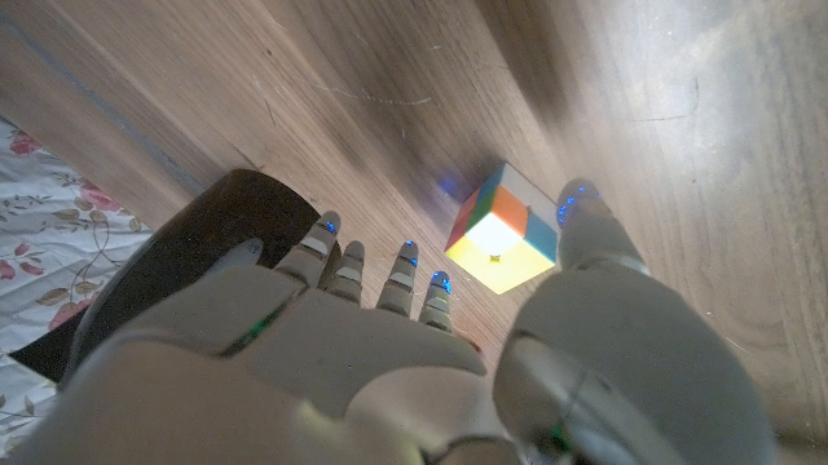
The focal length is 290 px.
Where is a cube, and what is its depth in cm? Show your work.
Pixel: (501, 246)
Endpoints: (472, 275), (542, 194)
Apparent size = sqrt((542 - 472)^2 + (275 - 194)^2) = 107 px
Actual size: about 6.6 cm
Distance from the camera = focal length * actual size / apparent size = 290 * 6.6 / 107 = 17.9 cm
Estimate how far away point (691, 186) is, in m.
0.157
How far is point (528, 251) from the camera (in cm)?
16.3
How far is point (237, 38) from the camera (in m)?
0.198
